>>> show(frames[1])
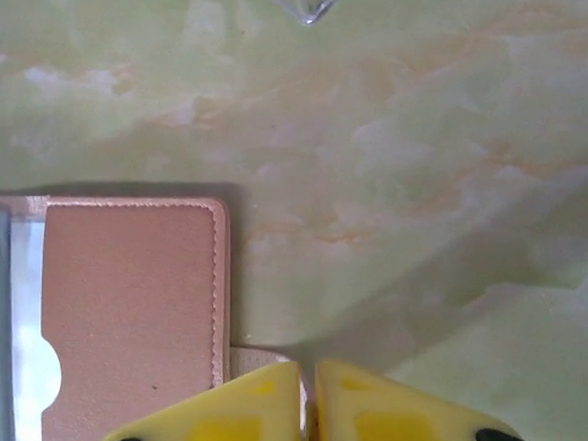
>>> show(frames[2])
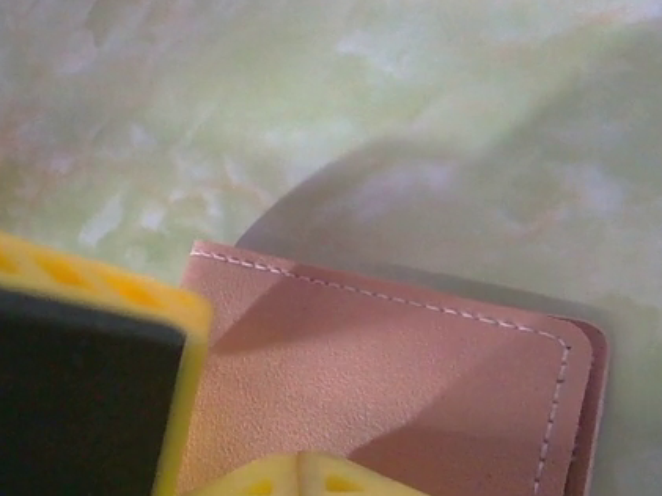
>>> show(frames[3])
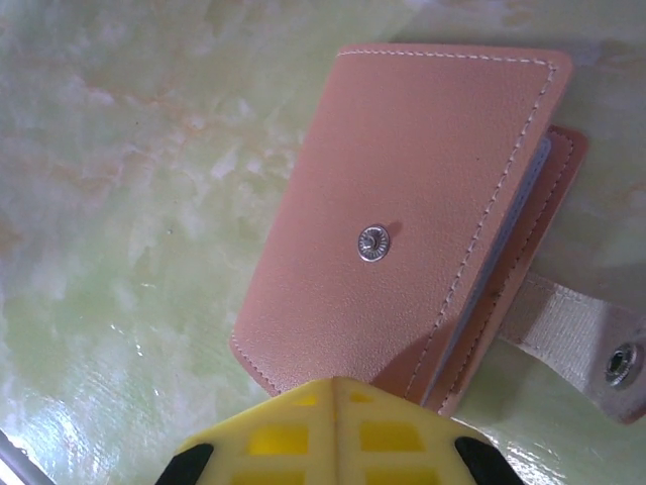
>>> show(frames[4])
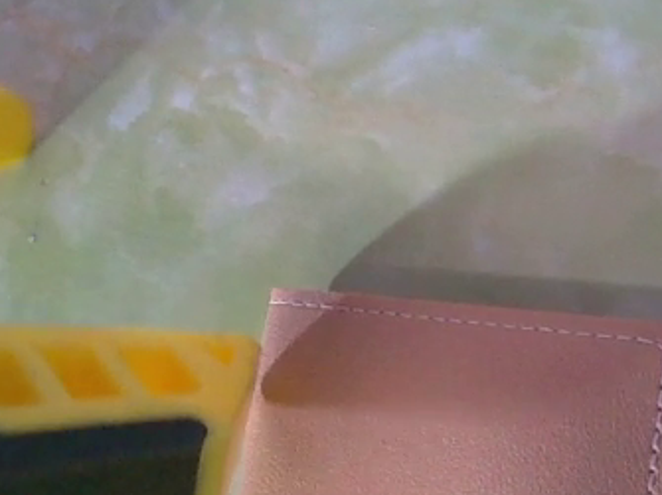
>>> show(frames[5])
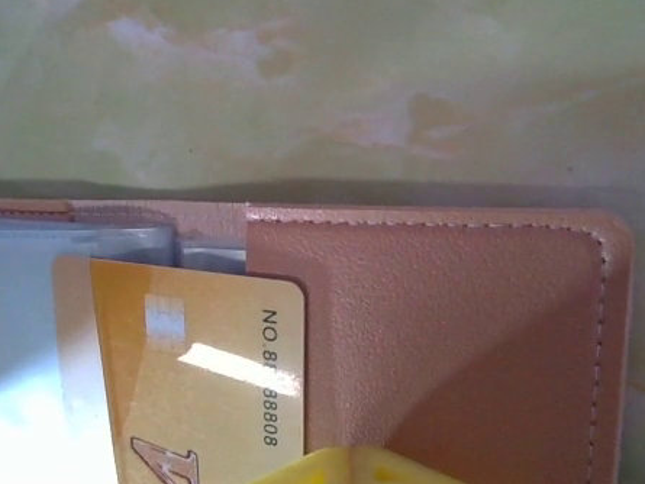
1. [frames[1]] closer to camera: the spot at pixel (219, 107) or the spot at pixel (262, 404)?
spot at pixel (262, 404)
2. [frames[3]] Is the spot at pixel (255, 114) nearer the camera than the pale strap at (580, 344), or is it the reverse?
pale strap at (580, 344)
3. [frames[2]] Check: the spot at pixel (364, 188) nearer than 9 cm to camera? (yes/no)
No.
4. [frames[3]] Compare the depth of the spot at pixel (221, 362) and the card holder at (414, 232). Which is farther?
spot at pixel (221, 362)
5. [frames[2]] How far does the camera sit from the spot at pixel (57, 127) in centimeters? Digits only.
16.0
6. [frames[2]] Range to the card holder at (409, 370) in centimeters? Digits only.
10.6
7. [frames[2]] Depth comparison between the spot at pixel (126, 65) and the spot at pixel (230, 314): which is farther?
spot at pixel (126, 65)
